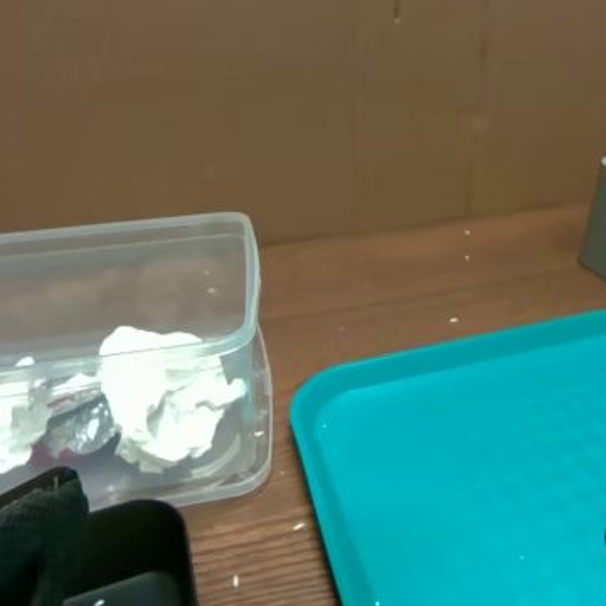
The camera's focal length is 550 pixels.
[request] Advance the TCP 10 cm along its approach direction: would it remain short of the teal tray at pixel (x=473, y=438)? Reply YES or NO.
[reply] YES
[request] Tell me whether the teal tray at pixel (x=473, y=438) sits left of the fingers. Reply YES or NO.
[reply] NO
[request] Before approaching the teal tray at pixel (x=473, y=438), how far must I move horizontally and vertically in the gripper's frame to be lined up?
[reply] 7.7 cm right, 15.2 cm down
